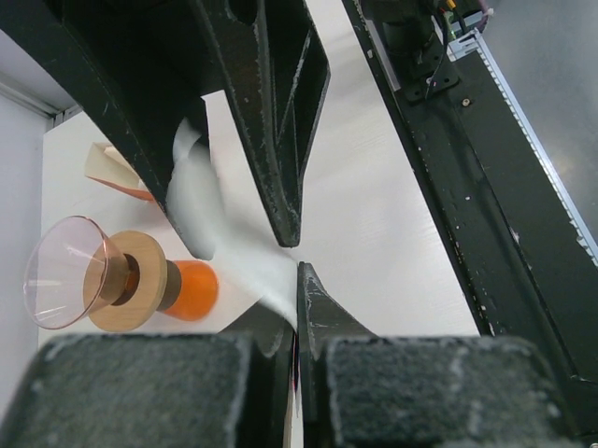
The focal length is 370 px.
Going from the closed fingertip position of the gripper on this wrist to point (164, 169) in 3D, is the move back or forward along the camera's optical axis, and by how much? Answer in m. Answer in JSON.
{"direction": "back", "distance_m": 0.018}

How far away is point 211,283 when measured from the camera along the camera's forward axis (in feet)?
1.726

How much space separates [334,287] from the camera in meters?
0.470

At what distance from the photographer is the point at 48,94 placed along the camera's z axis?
32.17 inches

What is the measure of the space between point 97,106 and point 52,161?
801mm

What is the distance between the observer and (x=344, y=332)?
3.13 inches

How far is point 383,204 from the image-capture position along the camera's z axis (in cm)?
47.6

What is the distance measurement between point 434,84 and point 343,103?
12.9 cm

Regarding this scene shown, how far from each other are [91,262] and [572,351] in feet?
1.743

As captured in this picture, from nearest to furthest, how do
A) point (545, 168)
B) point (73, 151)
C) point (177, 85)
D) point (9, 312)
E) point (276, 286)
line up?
point (276, 286)
point (177, 85)
point (545, 168)
point (9, 312)
point (73, 151)

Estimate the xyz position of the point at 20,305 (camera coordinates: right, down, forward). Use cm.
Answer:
(-50.6, 14.2, 64.7)

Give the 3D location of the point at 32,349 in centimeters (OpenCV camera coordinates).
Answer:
(-47.9, 21.8, 64.1)

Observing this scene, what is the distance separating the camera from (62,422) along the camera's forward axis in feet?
0.099

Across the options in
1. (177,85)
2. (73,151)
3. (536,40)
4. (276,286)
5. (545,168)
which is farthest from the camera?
(73,151)

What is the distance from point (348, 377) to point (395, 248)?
437 millimetres

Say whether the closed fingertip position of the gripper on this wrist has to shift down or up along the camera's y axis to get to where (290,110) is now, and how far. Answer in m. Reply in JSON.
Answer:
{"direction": "up", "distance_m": 0.062}

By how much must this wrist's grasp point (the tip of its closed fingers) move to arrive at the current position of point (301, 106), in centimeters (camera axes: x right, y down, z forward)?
(0.1, -6.7, 0.0)

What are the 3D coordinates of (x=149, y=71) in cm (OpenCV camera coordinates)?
(-5.6, -5.7, 13.3)

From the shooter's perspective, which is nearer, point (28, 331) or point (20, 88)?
point (28, 331)

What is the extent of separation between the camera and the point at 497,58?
46.9 cm

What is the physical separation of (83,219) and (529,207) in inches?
18.94

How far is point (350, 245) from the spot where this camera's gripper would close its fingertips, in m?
0.335

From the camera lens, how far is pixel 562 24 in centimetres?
45.0

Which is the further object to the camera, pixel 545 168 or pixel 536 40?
pixel 536 40

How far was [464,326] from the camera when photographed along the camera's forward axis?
40.4cm

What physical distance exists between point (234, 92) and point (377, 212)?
1.265 feet

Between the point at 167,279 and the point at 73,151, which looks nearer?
the point at 167,279
